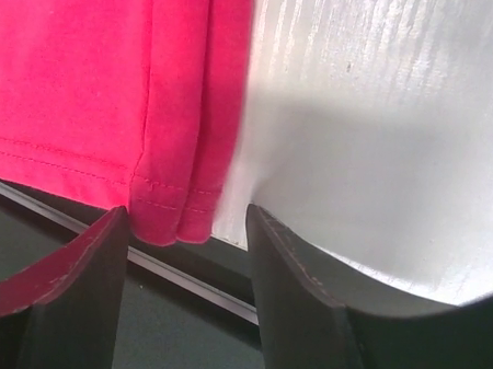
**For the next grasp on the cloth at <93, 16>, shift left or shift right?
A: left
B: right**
A

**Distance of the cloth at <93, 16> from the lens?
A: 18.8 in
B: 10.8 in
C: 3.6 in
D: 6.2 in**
D

